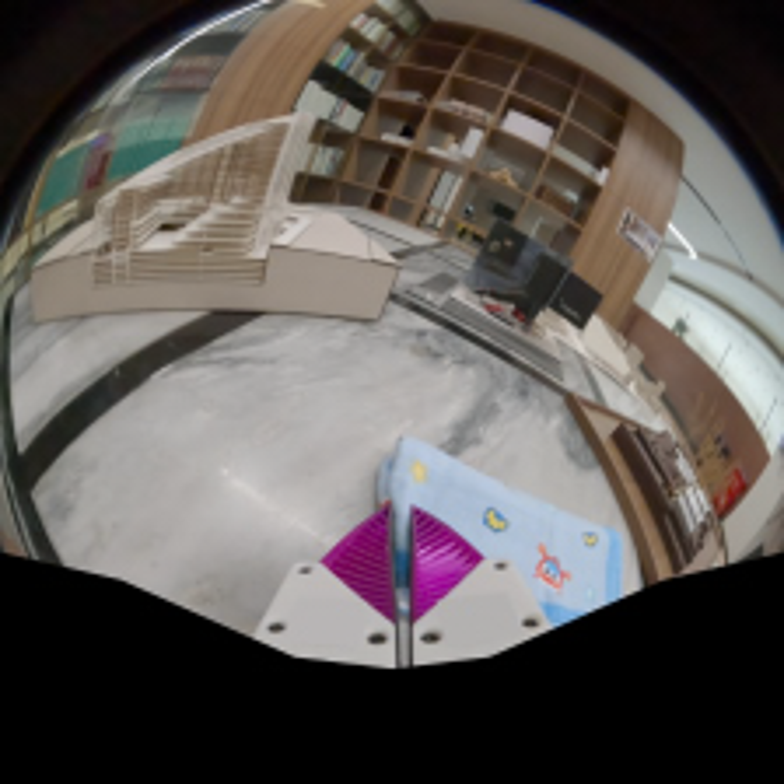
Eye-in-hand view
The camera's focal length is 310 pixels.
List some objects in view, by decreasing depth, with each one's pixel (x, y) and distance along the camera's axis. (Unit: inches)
- book: [474, 141]; 72.1 in
- black computer monitor: [509, 264]; 26.7 in
- black computer monitor: [575, 299]; 20.7 in
- light blue towel: [572, 565]; 7.4 in

